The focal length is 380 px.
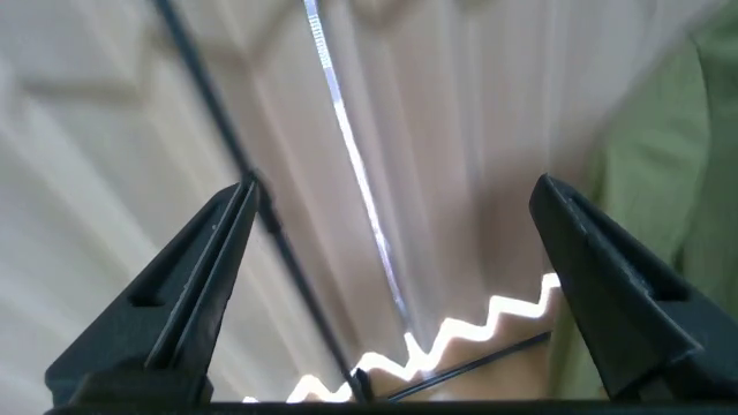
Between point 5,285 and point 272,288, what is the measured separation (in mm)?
448

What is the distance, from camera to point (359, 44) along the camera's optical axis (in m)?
0.533

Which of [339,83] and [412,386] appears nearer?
[339,83]

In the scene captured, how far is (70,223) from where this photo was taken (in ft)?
1.951

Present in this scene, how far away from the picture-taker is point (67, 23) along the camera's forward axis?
1.517 ft

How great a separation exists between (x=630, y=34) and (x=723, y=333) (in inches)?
31.13

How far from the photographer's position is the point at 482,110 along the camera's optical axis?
69.3cm

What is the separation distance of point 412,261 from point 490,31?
48.2 cm

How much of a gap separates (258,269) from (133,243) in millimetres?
247

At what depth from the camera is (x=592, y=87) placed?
0.714 m

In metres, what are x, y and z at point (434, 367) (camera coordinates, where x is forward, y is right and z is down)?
(1.065, 0.192, 0.461)

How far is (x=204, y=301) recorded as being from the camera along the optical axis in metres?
0.103

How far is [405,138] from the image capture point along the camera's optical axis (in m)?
0.699

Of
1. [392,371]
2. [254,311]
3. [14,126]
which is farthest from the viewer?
[392,371]

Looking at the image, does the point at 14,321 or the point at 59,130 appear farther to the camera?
the point at 14,321

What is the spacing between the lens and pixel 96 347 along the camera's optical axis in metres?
0.083

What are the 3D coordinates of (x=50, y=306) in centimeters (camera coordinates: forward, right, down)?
(64.4, -55.6, 17.6)

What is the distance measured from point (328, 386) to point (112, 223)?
2.528 ft

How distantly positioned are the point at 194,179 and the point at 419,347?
2.467ft

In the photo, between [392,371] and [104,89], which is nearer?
[104,89]

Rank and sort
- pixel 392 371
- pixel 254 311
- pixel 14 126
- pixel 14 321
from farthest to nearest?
1. pixel 392 371
2. pixel 254 311
3. pixel 14 321
4. pixel 14 126

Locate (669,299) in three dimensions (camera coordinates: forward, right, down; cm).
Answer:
(9.9, 8.2, 2.5)

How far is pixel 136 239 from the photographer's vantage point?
2.034 feet
